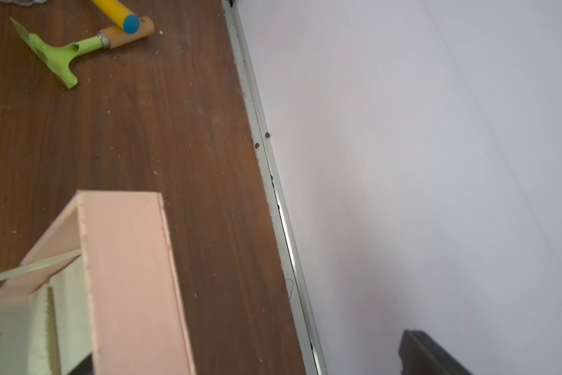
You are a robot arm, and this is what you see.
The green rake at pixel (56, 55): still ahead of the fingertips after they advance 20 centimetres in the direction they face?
Yes.
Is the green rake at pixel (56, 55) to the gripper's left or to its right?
Left.
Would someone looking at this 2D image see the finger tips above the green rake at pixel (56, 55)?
No.
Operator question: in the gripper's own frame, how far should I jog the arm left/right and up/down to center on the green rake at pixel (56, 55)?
24.4 centimetres left; 6.6 centimetres up.
